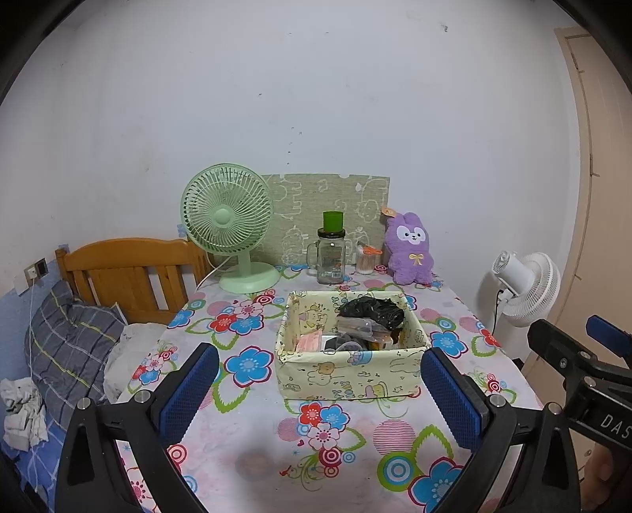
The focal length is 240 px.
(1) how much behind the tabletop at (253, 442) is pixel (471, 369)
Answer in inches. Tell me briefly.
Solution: 3.7 inches more distance.
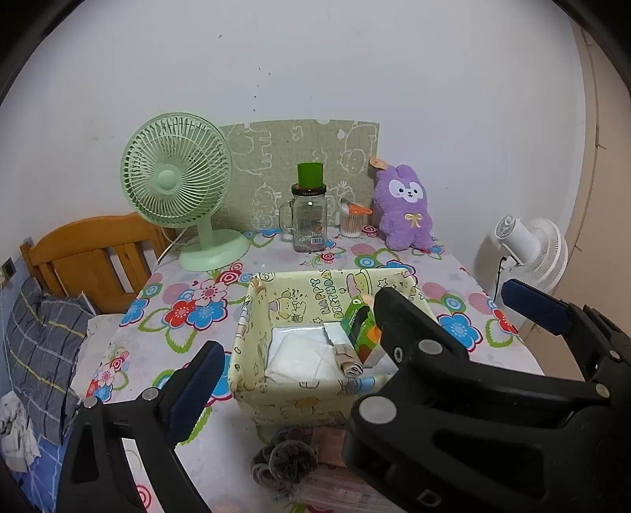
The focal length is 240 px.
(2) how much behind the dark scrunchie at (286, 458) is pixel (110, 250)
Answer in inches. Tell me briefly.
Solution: 16.7 inches more distance.
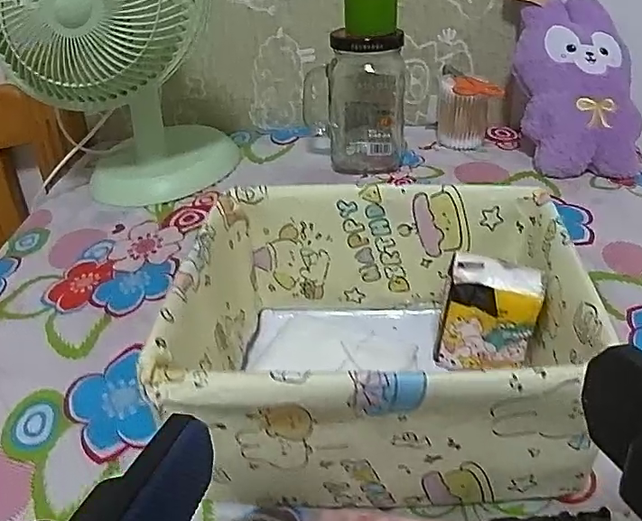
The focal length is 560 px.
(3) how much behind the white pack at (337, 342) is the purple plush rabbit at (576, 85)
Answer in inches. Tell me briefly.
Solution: 7.8 inches more distance.
